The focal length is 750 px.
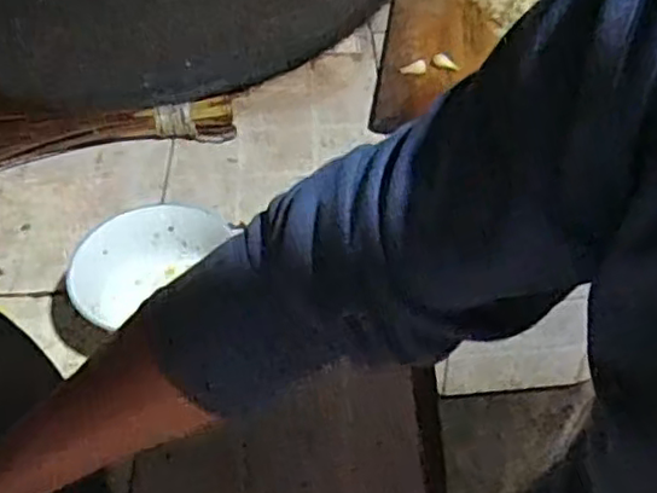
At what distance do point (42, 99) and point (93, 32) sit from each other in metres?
0.118

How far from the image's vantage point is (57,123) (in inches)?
33.47

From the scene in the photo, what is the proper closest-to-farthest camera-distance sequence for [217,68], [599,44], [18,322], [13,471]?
[599,44]
[13,471]
[18,322]
[217,68]

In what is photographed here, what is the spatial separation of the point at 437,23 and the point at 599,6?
0.832 meters

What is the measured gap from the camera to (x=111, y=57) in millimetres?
936

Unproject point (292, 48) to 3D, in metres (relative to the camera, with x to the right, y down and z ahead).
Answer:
(-0.050, -0.275, 1.050)

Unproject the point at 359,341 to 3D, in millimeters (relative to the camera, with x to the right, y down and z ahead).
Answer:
(13, 42, 331)

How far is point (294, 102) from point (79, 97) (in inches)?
11.10

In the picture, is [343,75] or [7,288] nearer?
[7,288]

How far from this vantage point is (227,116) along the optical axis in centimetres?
87.1

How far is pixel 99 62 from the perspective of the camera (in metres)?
0.934

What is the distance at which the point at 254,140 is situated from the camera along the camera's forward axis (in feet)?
2.830

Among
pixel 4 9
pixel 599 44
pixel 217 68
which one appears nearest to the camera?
pixel 599 44

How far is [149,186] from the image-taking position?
0.817 meters

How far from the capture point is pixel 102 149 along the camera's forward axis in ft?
2.813

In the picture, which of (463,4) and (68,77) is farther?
(463,4)

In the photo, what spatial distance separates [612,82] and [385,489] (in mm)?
407

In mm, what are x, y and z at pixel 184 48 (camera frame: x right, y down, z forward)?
(-185, -253, 961)

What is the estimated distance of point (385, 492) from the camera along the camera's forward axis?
55.9cm

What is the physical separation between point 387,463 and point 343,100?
0.483 m

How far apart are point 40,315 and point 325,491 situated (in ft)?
1.056

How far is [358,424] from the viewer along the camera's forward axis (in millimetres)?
583

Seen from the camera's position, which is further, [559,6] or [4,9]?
[4,9]
